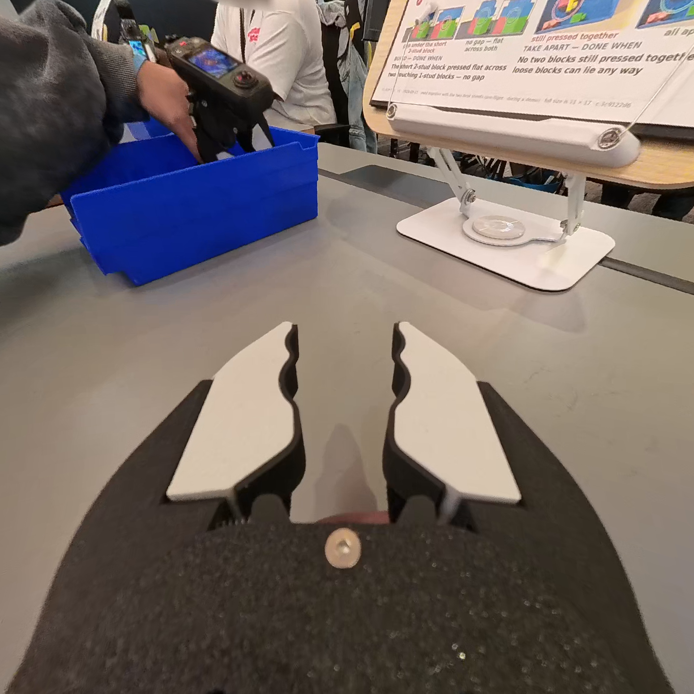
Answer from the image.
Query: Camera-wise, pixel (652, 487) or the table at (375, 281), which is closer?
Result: Looking at pixel (652, 487) and the table at (375, 281), what sits nearer the lens is pixel (652, 487).
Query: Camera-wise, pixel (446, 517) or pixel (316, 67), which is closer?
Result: Looking at pixel (446, 517) and pixel (316, 67), what sits nearer the lens is pixel (446, 517).
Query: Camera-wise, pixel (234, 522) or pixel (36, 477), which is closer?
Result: Looking at pixel (234, 522) and pixel (36, 477), what sits nearer the lens is pixel (234, 522).
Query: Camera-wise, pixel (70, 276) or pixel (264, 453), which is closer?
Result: Looking at pixel (70, 276) and pixel (264, 453), what sits nearer the lens is pixel (264, 453).
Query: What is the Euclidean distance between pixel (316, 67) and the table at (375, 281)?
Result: Pixel (316, 67) and the table at (375, 281) sit about 1.243 metres from each other.
